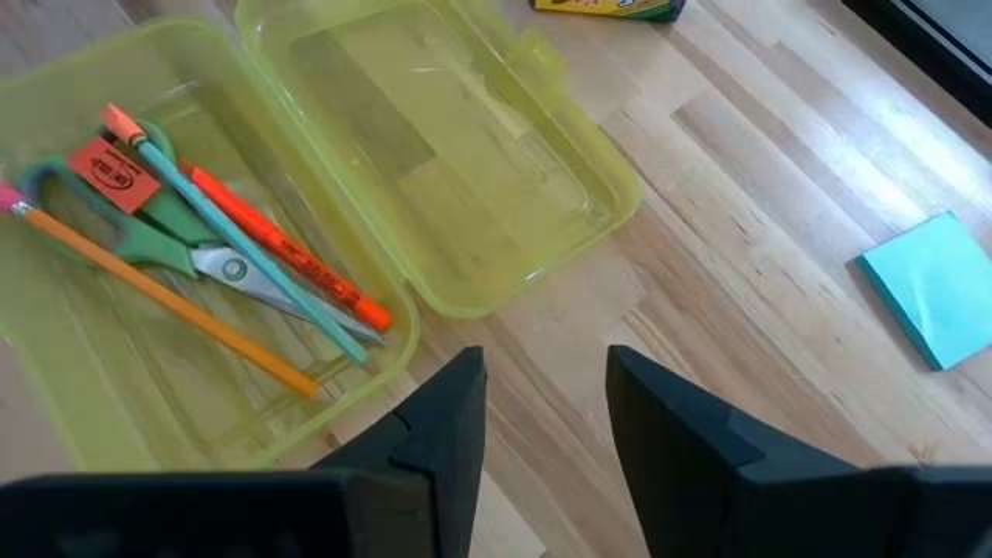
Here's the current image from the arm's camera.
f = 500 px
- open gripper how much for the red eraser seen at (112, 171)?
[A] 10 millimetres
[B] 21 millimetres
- B
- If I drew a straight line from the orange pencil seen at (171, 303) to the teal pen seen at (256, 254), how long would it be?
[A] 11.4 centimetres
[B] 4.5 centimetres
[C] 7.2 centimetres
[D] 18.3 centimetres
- B
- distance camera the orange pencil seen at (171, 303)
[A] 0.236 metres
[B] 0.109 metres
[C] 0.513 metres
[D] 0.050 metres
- A
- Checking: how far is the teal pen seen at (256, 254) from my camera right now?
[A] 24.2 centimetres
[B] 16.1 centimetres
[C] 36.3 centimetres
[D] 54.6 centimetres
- A
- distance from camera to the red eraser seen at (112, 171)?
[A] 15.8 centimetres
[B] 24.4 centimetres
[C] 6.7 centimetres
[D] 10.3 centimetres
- B
